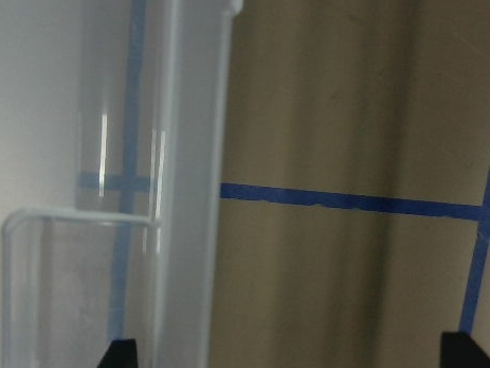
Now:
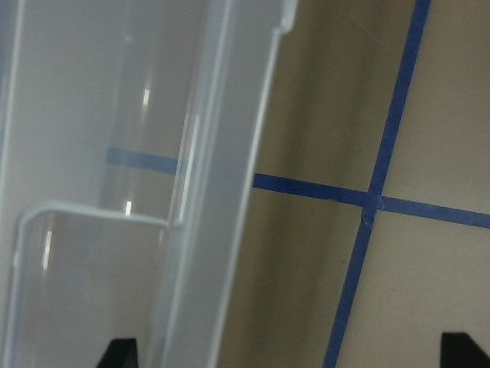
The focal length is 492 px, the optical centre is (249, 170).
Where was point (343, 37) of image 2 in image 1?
[445, 54]
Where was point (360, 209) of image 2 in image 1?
[475, 223]
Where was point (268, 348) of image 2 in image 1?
out of view
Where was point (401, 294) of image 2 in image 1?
out of view
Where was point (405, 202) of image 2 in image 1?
out of view
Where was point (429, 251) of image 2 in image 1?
out of view
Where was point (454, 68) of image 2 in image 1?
out of view
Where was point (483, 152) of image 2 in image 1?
out of view
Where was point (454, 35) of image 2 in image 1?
out of view
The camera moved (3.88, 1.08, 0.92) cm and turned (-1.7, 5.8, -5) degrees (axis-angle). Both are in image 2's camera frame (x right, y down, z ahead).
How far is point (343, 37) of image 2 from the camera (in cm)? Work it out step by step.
Match in image 1: (445, 54)
Lens distortion: small
Without the rotation = (445, 54) rotated by (1.7, -5.8, 5) degrees = (400, 58)
Shift in x = 400 − 343 = 57 px
Pixels from centre = 400 − 249 = 151 px
Depth = (focal length × move right − pixels from centre × move ahead) ÷ shift = (492 × 3.88 − 151 × 0.92) ÷ 57 = (1908.96 − 138.92) ÷ 57 = 1770.04 ÷ 57 = 31.1 cm
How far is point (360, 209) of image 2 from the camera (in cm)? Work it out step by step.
Match in image 1: (475, 223)
Lens distortion: small
Without the rotation = (475, 223) rotated by (1.7, -5.8, 5) degrees = (412, 223)
Shift in x = 412 − 360 = 52 px
Pixels from centre = 412 − 249 = 163 px
Depth = (focal length × move right − pixels from centre × move ahead) ÷ shift = (492 × 3.88 − 163 × 0.92) ÷ 52 = (1908.96 − 149.96) ÷ 52 = 1759 ÷ 52 = 33.8 cm
